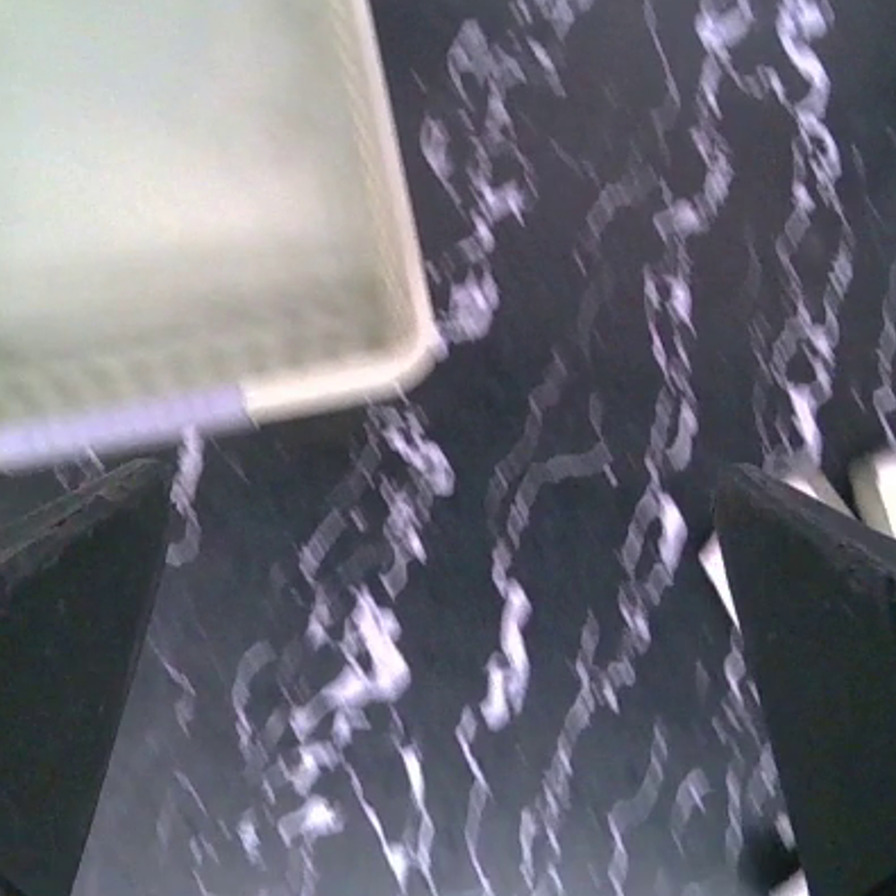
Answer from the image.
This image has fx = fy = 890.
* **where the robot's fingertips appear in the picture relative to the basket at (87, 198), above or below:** below
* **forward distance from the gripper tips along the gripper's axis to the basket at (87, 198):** 22.1 centimeters
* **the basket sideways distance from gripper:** 15.6 centimeters left
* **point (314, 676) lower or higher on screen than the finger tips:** lower
